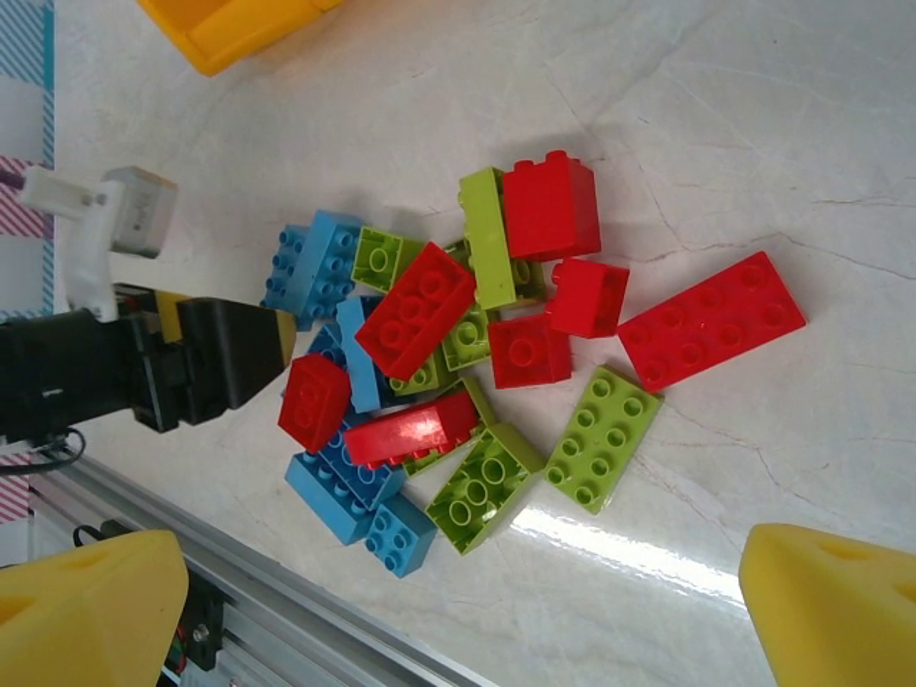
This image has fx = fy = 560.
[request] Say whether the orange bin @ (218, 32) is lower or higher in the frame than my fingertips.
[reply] higher
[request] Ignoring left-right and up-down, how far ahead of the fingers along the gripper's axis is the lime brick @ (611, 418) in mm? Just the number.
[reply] 144
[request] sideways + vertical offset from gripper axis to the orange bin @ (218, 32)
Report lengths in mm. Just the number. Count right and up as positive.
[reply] (-153, 95)
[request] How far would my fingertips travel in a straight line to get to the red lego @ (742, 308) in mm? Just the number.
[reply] 169
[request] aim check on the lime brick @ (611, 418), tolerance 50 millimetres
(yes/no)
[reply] no
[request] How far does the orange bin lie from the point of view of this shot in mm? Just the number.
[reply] 358
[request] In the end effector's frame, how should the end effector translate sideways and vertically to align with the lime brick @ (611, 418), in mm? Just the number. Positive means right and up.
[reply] (70, -68)
